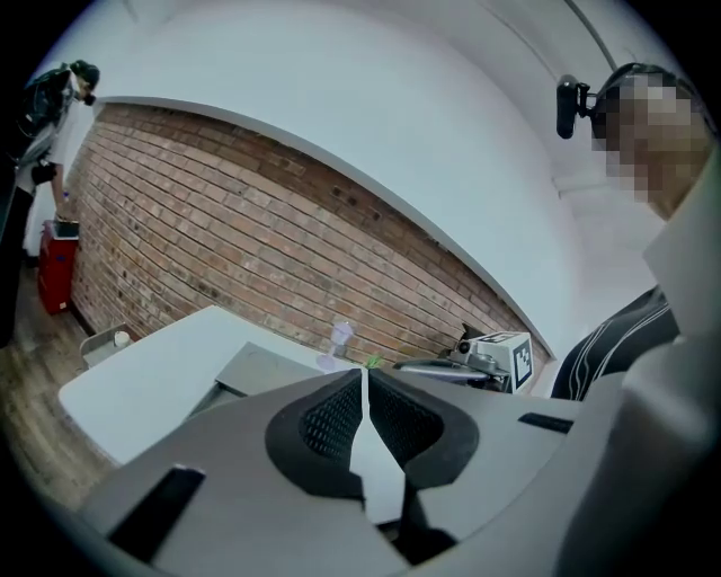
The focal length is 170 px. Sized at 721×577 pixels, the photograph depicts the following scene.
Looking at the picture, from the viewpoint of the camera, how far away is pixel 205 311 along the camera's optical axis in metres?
0.471

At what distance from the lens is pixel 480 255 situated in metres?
0.699

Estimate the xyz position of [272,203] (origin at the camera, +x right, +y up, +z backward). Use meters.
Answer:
(-0.340, 0.319, -0.563)

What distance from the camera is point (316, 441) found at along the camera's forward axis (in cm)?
6.1

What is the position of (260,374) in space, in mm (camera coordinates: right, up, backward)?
(-228, -198, -327)

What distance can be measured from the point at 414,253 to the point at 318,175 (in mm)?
524

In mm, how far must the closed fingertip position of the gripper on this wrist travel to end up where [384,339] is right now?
689

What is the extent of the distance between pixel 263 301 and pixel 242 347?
0.867ft

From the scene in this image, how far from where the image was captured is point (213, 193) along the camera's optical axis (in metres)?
0.487

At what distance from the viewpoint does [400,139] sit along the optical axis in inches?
20.40

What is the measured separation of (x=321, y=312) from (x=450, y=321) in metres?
0.681

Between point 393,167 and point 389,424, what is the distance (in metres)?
0.687

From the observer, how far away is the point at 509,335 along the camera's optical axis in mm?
194

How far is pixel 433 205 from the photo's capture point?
0.595 meters

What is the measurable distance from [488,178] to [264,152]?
1.044m

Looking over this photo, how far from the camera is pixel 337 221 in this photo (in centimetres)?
64.0

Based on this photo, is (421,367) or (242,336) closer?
(421,367)

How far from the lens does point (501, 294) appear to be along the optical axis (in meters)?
0.871

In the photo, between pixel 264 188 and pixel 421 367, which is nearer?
pixel 421 367

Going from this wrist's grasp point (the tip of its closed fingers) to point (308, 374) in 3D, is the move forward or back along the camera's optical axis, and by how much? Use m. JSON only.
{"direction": "forward", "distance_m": 0.313}

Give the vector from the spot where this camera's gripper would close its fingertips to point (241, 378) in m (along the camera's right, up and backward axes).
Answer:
(-0.257, -0.135, -0.175)

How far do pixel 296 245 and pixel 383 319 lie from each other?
0.480 meters

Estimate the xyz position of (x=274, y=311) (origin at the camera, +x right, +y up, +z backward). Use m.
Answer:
(-0.342, -0.095, -0.619)

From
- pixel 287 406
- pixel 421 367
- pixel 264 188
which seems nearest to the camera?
pixel 287 406

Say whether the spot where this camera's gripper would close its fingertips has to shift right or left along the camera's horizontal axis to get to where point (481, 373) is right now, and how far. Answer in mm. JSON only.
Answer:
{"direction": "right", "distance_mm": 134}

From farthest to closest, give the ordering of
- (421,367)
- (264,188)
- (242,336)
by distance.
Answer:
(264,188) → (242,336) → (421,367)

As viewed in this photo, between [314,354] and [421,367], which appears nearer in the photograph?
[421,367]
